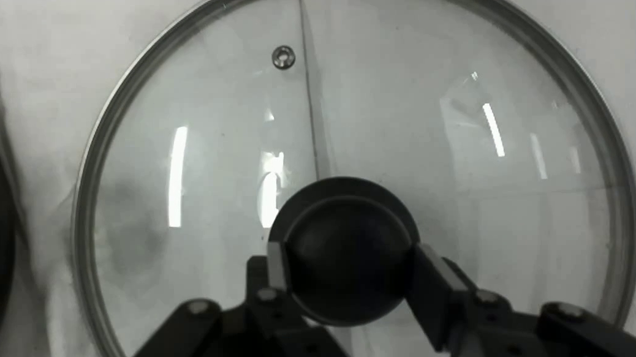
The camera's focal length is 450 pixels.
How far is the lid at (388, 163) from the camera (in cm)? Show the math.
True span ~ 24.3 cm
Endpoints: (77, 193), (622, 142)
Span in the image = sqrt((622 - 77)**2 + (193 - 142)**2) = 547 px
Depth = focal length * true span / span in the image = 450 * 24.3 / 547 = 20.0 cm
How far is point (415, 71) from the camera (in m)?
0.200
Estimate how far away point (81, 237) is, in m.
0.221
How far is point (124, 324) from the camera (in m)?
0.225
